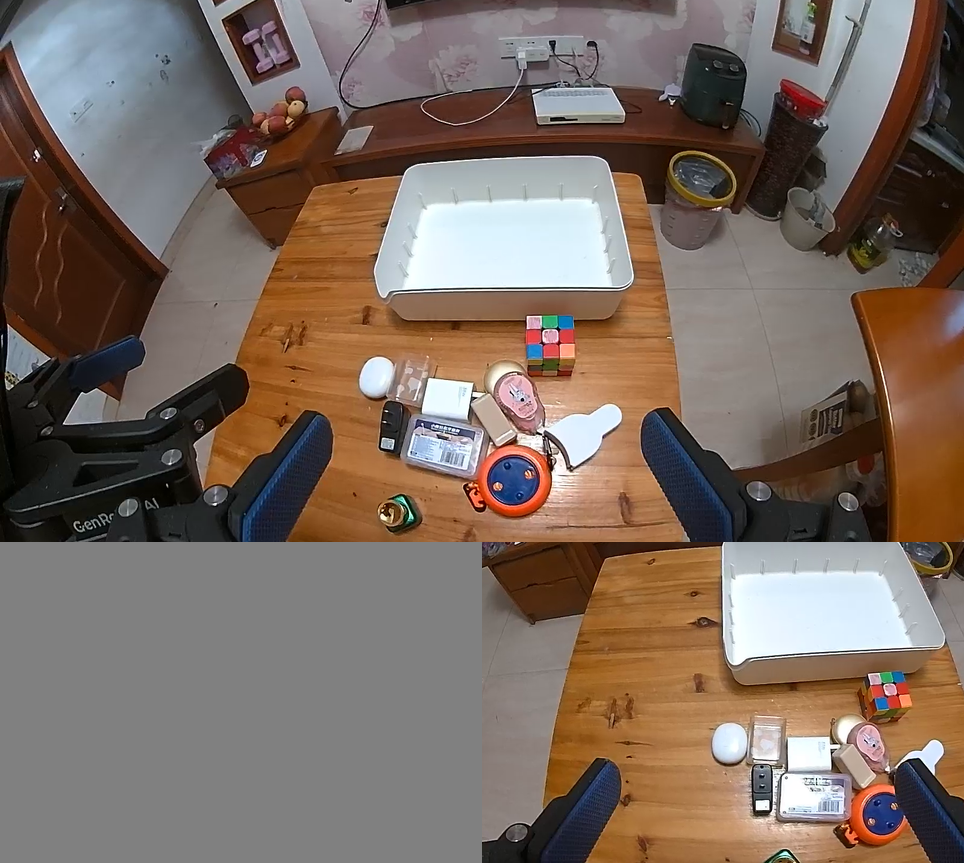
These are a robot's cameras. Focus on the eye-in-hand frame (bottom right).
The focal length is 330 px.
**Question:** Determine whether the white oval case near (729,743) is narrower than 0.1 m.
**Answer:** yes

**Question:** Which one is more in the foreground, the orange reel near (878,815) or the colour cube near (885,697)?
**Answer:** the orange reel

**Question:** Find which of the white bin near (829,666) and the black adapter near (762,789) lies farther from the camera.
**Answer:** the white bin

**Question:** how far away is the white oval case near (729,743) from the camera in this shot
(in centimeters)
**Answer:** 42 cm

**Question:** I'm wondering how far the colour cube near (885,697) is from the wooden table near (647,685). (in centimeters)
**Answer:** 35 cm

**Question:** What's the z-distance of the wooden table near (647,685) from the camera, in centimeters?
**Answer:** 49 cm

